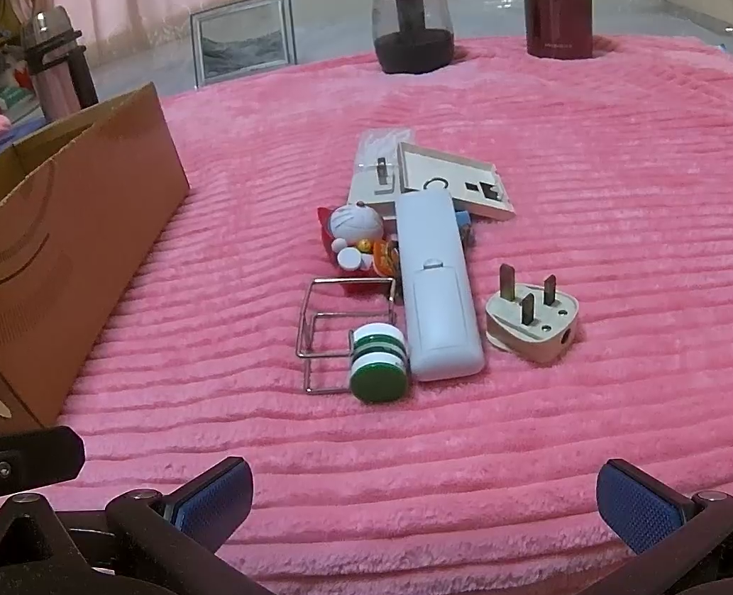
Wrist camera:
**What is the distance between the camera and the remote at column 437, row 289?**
295 mm.

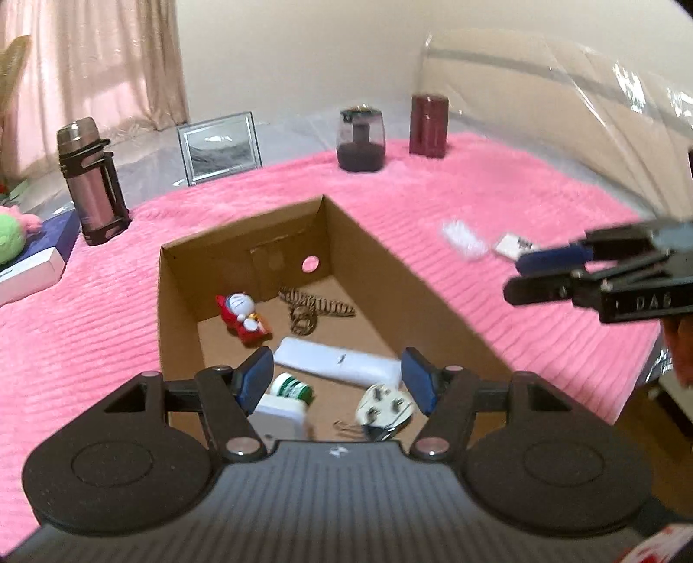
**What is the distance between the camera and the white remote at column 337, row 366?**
331 mm.

